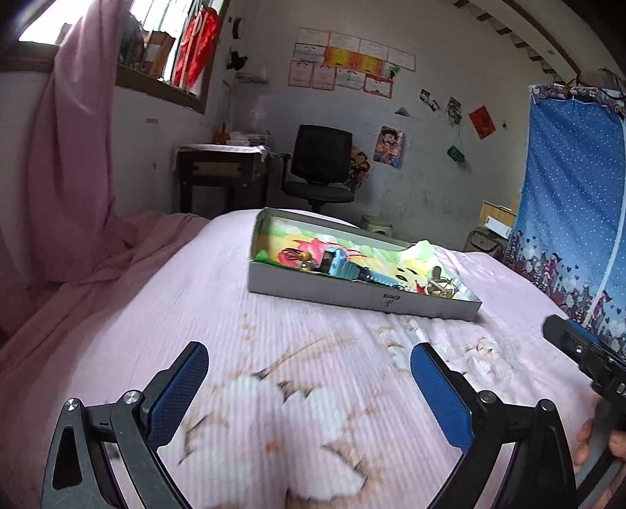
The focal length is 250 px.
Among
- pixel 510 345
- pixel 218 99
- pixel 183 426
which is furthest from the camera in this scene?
pixel 218 99

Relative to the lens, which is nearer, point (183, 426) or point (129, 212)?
point (183, 426)

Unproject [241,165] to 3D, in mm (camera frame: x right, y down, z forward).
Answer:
(-313, -401, 1030)

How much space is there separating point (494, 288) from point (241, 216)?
658mm

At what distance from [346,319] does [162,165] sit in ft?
3.35

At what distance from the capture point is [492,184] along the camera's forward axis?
226.2 centimetres

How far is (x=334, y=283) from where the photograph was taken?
264 mm

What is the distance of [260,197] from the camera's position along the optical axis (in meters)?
2.14

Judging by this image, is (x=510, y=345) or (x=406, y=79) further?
(x=406, y=79)

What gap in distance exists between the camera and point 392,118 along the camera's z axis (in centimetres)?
201.6

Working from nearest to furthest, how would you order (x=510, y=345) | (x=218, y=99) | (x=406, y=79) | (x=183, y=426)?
(x=183, y=426) < (x=510, y=345) < (x=218, y=99) < (x=406, y=79)

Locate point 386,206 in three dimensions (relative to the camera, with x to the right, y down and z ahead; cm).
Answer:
(71.4, -47.1, 232.0)

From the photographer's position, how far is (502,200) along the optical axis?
7.633 feet

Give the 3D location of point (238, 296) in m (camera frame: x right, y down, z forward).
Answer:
(-0.076, 0.043, 0.244)

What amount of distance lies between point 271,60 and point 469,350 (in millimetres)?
2455

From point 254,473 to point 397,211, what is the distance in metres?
2.47

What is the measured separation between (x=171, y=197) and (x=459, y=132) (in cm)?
263.5

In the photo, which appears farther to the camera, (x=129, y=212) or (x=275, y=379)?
(x=129, y=212)

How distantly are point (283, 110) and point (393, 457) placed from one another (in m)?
2.30

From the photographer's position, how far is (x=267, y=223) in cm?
44.6

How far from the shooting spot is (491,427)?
0.148ft

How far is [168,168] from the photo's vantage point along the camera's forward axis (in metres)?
0.93

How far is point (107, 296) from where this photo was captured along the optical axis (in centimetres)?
38.1
